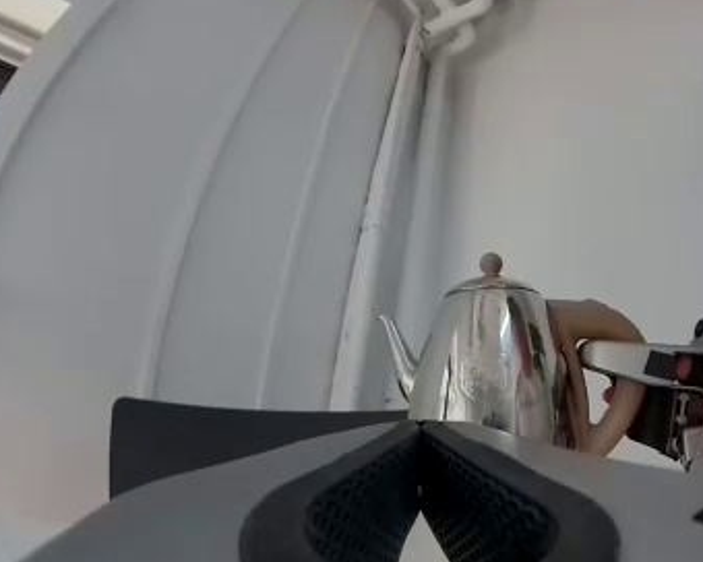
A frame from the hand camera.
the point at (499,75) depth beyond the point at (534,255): 332 millimetres
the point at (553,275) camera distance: 960 millimetres
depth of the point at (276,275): 923 millimetres
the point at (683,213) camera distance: 633 millimetres
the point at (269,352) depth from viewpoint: 896 millimetres
